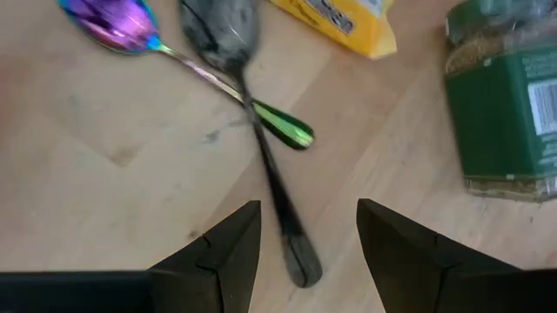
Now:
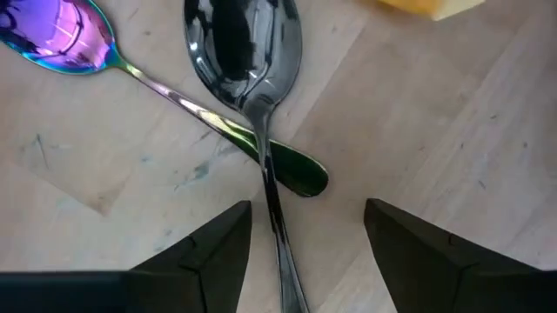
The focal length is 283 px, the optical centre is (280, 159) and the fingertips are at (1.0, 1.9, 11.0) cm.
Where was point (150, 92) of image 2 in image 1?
[183, 70]
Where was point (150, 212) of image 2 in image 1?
[165, 168]
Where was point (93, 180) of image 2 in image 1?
[117, 137]
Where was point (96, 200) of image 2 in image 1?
[116, 154]
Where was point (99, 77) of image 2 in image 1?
[141, 59]
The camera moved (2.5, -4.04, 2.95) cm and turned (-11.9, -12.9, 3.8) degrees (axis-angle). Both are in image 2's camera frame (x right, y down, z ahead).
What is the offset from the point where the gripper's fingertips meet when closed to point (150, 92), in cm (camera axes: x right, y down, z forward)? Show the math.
Match in image 1: (183, 70)
Lens distortion: small
Without the rotation = (183, 70) rotated by (11.9, 12.9, -3.8) degrees = (237, 12)
Parallax in x = 237 - 150 = 87 px
Pixels from centre = 237 - 280 = -43 px
Depth = (focal length × move right - pixels from centre × move ahead) / parallax = (283 × 2.5 - (-43) × 2.95) / 87 = (707.5 - (-126.85)) / 87 = 834.35 / 87 = 9.6 cm
Right of the camera = (x - centre x) × depth / focal length = (150 - 280) × 9.6 / 283 = -4.4 cm
Down from the camera = (y - centre y) × depth / focal length = (92 - 159) × 9.6 / 283 = -2.3 cm
From the fingertips = (right, down, depth) - fingertips = (-4.4, -2.3, 9.6) - (1.0, 1.9, 11.0) = (-5.4, -4.2, -1.4) cm
Would the fingertips close on that exact spot? no
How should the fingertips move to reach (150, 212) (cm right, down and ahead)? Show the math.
Match in image 1: (165, 168)
Lens distortion: small
Without the rotation = (165, 168) rotated by (11.9, 12.9, -3.8) degrees = (232, 115)
Parallax in y = 115 - 212 = -97 px
Pixels from centre = 115 - 159 = -44 px
Depth = (focal length × move down - pixels from centre × move ahead) / parallax = (283 × (-4.04) - (-44) × 2.95) / (-97) = (-1143.32 - (-129.8)) / (-97) = -1013.52 / (-97) = 10.4 cm
Right of the camera = (x - centre x) × depth / focal length = (150 - 280) × 10.4 / 283 = -4.8 cm
Down from the camera = (y - centre y) × depth / focal length = (212 - 159) × 10.4 / 283 = 1.9 cm
From the fingertips = (right, down, depth) - fingertips = (-4.8, 1.9, 10.4) - (1.0, 1.9, 11.0) = (-5.8, 0.0, -0.6) cm
Would the fingertips close on that exact spot? no
